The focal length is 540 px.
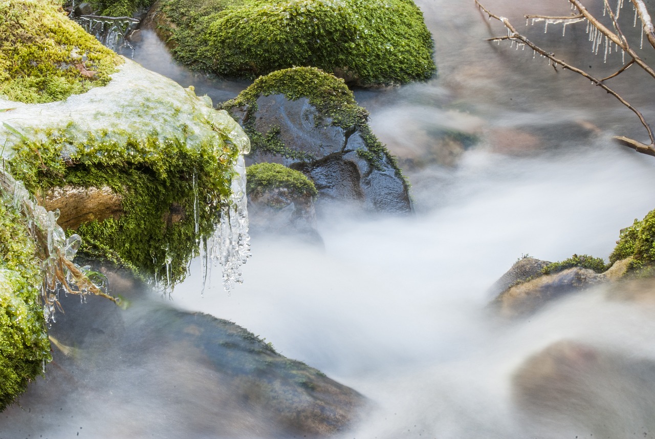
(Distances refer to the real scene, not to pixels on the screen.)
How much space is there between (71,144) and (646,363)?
390 cm

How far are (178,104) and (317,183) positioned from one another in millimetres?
2667

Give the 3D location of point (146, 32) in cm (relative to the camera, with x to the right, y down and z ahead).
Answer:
(-295, -305, 884)

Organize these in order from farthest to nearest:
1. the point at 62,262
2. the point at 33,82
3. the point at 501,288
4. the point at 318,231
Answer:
1. the point at 318,231
2. the point at 501,288
3. the point at 33,82
4. the point at 62,262

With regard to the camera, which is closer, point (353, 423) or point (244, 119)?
point (353, 423)

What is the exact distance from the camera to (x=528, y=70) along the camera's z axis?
8898 mm

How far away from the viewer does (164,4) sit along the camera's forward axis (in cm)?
902

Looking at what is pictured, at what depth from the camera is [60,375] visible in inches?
123

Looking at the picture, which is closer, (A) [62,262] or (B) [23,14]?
(A) [62,262]

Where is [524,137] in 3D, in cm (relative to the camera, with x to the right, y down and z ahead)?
(282, -117, 778)

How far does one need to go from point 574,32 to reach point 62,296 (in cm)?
911

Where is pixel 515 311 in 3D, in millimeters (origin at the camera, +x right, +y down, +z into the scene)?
(1579, 775, 4570)

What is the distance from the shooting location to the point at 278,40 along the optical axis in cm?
781

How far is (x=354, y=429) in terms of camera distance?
11.2 ft

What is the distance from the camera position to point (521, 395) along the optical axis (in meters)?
3.61

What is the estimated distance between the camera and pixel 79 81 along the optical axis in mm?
3766

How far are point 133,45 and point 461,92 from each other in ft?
17.2

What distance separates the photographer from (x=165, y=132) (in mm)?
3508

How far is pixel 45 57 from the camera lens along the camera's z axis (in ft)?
12.3

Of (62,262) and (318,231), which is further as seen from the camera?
(318,231)

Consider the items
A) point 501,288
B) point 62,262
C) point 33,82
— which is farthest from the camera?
point 501,288

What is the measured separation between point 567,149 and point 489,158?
1.09 metres

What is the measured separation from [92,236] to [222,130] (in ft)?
3.66
